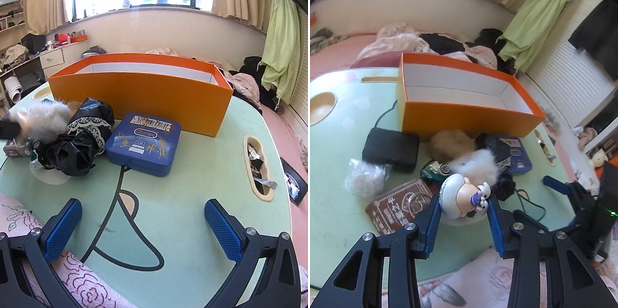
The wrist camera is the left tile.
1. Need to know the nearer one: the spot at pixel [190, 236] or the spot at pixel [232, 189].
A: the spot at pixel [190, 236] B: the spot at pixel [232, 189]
A: the spot at pixel [190, 236]
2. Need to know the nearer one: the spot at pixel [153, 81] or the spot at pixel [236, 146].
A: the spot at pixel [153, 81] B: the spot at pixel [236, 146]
A: the spot at pixel [153, 81]
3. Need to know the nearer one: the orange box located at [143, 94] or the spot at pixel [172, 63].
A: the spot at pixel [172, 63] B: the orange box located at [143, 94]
B: the orange box located at [143, 94]
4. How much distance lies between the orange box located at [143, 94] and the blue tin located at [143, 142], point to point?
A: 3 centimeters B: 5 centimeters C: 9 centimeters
B: 5 centimeters
